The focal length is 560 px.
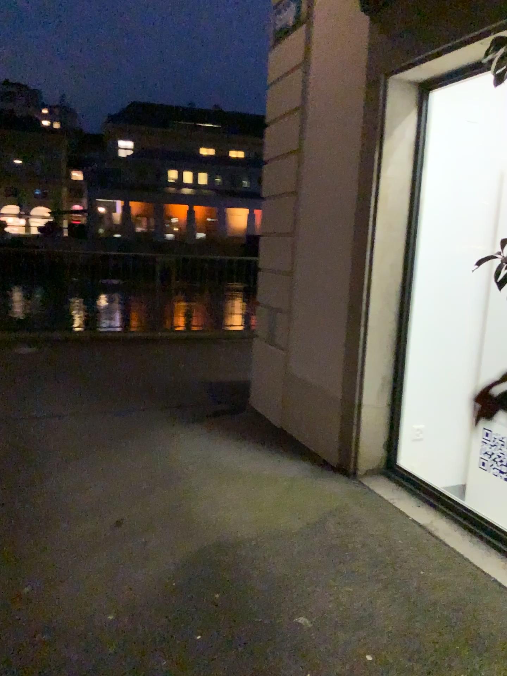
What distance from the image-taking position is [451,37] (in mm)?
2484

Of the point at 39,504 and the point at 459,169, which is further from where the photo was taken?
the point at 459,169

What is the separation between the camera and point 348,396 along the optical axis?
10.6ft

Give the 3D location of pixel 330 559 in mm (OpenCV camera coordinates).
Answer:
(330, 974, 2387)

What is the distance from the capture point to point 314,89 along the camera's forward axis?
11.9ft

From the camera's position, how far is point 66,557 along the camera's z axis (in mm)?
2398

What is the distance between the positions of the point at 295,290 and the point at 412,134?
1.31 meters

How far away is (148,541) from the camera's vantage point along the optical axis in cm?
251

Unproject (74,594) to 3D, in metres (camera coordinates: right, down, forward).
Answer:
(-0.68, 1.01, 2.16)

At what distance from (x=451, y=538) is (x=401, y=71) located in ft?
7.27

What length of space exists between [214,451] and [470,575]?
5.69 feet

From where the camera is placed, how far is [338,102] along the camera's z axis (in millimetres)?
3326

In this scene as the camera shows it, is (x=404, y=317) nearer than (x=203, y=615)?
No

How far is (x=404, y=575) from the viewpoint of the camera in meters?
2.28

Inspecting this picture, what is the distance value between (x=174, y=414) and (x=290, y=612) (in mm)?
2373

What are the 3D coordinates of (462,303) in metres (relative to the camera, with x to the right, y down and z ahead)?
(1.26, -0.16, 3.39)

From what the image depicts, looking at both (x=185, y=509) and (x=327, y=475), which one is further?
(x=327, y=475)

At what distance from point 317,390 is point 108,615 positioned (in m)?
1.89

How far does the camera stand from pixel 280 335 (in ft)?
13.2

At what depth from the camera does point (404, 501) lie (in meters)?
2.88

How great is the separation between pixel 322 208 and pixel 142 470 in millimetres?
1907

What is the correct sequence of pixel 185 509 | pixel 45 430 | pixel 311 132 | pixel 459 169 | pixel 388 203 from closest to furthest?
pixel 185 509 < pixel 388 203 < pixel 459 169 < pixel 311 132 < pixel 45 430

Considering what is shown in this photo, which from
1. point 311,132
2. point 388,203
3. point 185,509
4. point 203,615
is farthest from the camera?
point 311,132
